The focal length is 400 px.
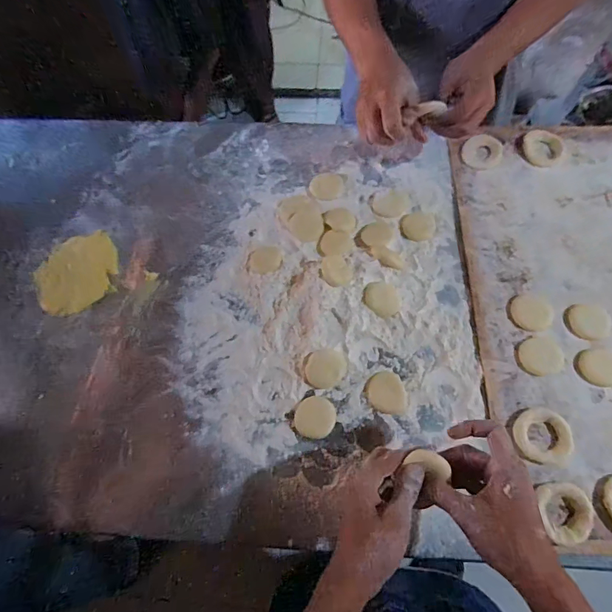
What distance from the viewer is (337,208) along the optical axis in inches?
23.86

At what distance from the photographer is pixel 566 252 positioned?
563mm

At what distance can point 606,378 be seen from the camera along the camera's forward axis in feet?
1.590

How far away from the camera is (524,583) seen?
0.308 metres

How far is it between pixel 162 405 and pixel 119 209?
330mm

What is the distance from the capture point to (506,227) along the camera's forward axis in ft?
1.924

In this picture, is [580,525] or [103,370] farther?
[103,370]

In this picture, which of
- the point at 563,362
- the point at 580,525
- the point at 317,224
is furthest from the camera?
the point at 317,224

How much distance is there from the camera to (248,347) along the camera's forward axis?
0.535 meters

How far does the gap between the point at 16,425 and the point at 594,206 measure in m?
0.870

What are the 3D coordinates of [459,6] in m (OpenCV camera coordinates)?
(0.232, -0.454, 0.600)

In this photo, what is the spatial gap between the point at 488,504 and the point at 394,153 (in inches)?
20.82

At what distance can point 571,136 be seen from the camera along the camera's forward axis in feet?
2.159

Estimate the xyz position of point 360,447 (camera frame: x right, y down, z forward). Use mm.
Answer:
(65, 170, 477)

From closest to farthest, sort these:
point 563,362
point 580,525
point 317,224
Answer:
point 580,525
point 563,362
point 317,224

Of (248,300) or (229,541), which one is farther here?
(248,300)

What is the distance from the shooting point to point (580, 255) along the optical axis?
0.559 metres

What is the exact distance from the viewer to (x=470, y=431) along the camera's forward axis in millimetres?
380

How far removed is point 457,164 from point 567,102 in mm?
1478

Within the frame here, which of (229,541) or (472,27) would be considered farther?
(472,27)

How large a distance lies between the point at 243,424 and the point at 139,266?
0.932ft

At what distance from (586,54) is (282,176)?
1.581 metres

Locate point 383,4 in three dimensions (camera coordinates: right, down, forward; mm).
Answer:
(128, -499, 655)
